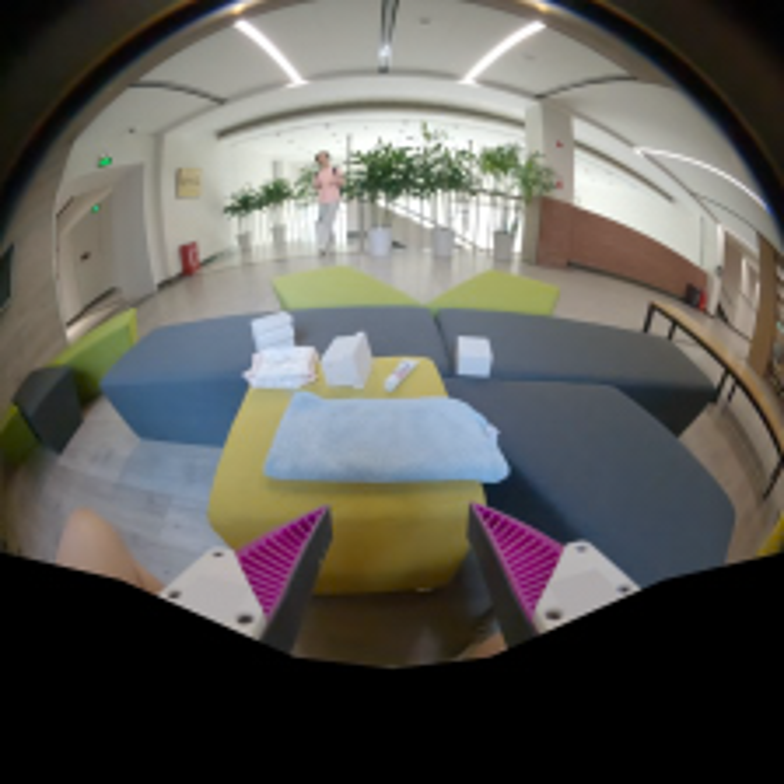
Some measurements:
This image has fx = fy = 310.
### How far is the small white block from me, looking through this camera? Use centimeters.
71.9 cm

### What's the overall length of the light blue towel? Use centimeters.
35.6 cm

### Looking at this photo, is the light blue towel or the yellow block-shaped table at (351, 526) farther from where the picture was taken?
the light blue towel

